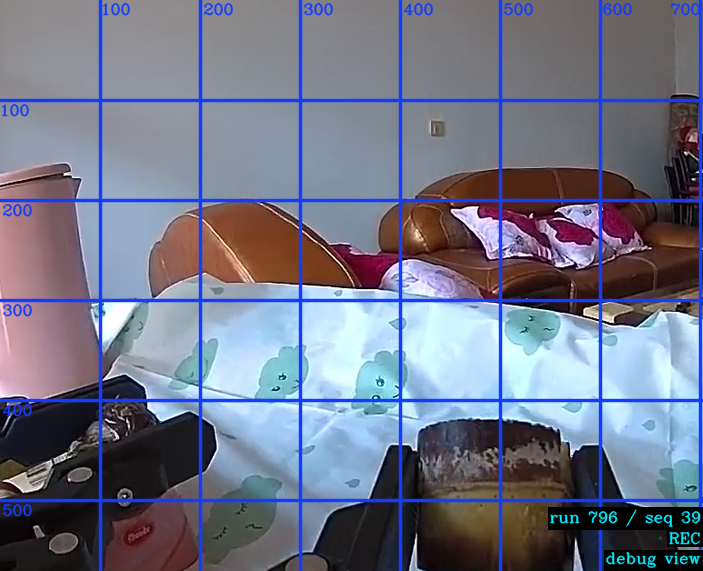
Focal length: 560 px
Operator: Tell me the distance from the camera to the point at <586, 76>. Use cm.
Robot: 351 cm
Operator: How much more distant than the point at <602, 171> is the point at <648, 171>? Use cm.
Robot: 55 cm
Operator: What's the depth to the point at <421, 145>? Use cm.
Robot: 301 cm
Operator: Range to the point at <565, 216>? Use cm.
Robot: 292 cm
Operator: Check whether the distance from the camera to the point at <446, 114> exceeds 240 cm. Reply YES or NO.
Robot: YES
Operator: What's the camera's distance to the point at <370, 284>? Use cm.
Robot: 157 cm
